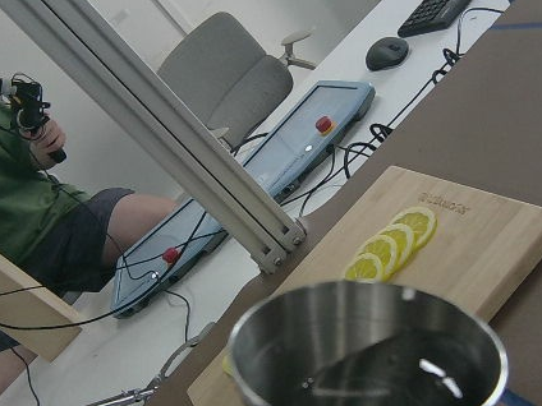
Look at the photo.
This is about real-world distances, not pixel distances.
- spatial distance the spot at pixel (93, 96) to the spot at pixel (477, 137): 39.1 cm
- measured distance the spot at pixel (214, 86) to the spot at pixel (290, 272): 169.6 cm
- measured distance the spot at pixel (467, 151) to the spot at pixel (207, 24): 182.3 cm
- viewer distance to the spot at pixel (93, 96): 58.0 cm
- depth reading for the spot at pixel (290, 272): 66.1 cm
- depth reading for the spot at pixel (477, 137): 61.9 cm
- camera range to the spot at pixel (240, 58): 232.1 cm
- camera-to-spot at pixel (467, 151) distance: 61.3 cm
